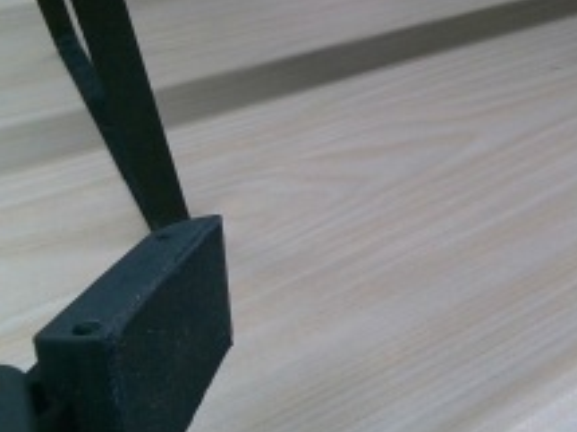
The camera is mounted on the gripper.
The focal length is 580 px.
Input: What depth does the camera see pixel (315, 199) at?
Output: ~240 millimeters
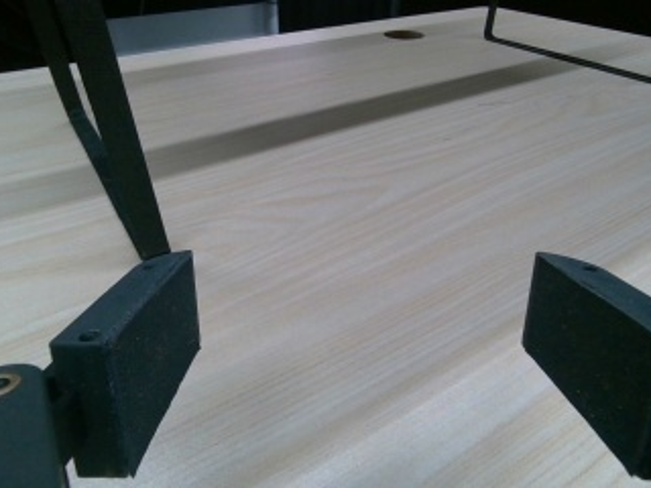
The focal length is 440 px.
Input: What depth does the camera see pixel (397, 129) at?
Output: ~351 millimeters
